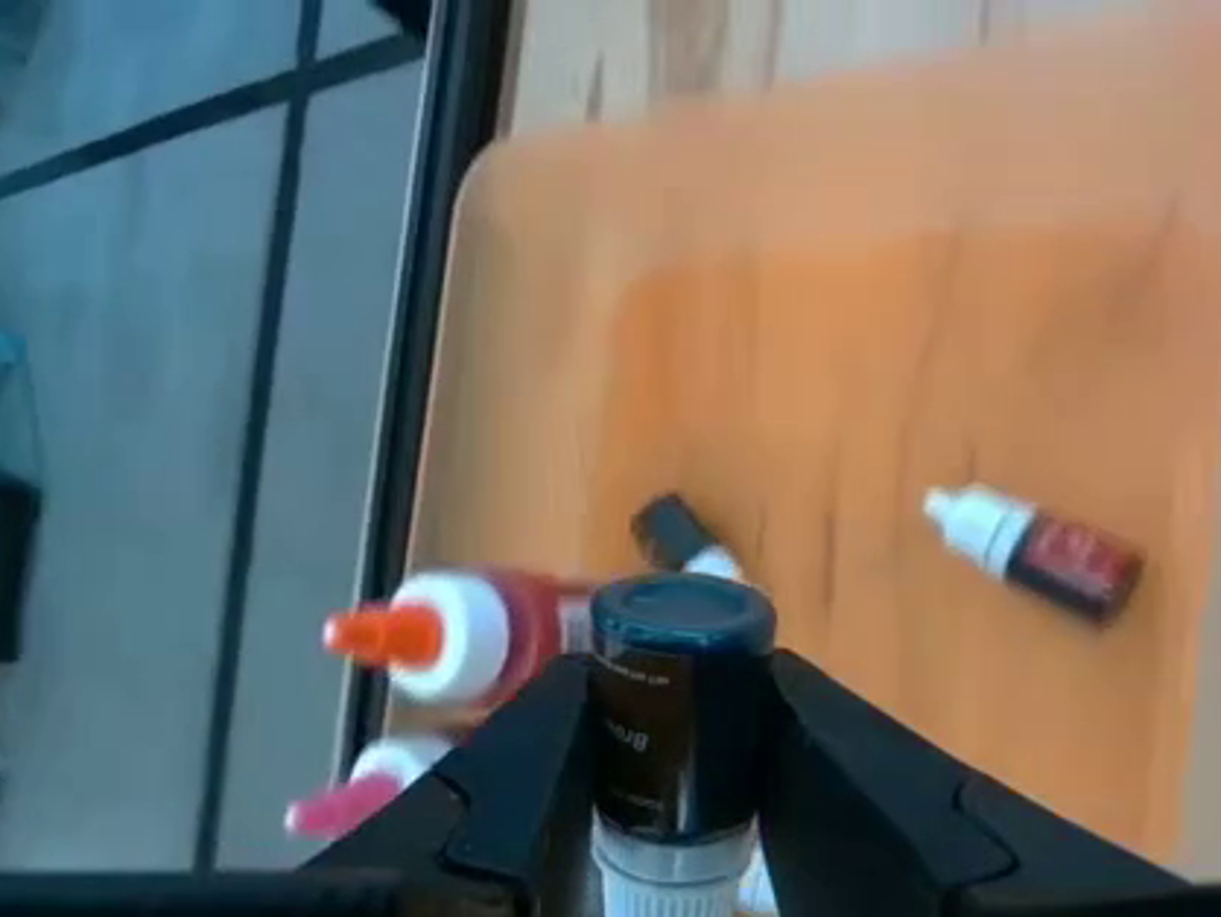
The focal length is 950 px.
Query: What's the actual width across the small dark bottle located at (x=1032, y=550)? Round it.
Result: My estimate is 2 centimeters.
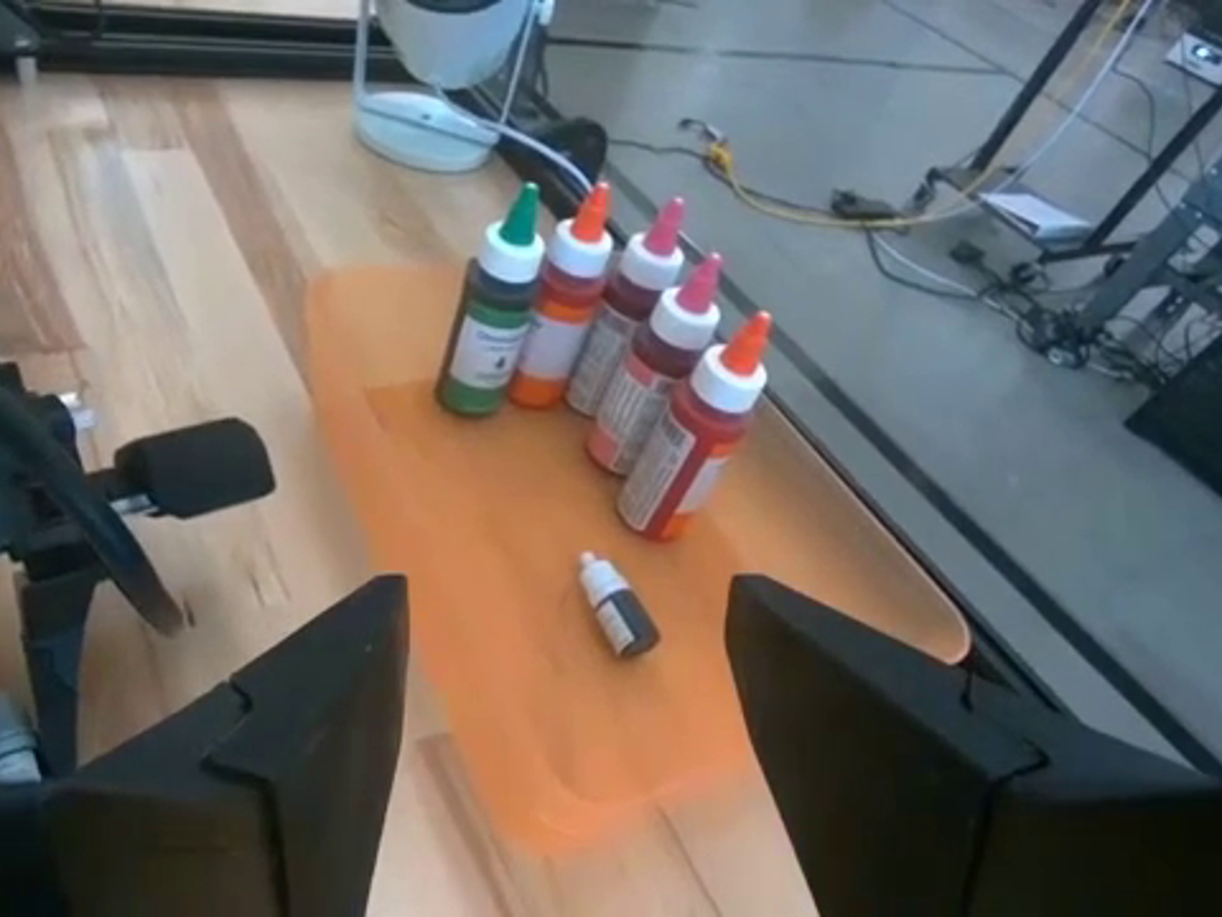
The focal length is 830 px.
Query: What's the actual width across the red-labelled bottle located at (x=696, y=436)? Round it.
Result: My estimate is 3 centimeters.
